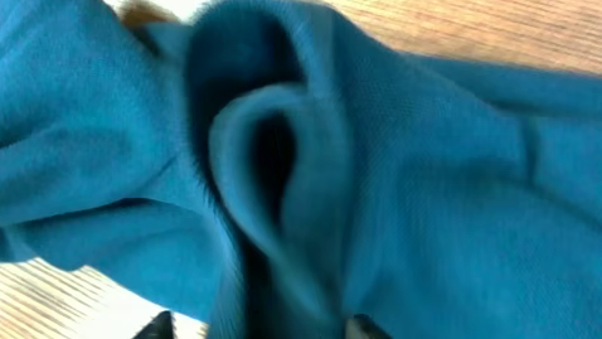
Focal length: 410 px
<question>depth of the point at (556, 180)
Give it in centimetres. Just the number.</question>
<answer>15.6</answer>
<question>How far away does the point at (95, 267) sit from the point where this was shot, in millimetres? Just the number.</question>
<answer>227</answer>
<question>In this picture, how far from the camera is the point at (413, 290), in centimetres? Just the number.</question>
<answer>16.7</answer>
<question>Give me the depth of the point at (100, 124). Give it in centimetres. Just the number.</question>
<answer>16.9</answer>
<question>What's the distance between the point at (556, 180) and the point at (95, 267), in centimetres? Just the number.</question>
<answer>23.0</answer>
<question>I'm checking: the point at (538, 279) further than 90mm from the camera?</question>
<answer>yes</answer>
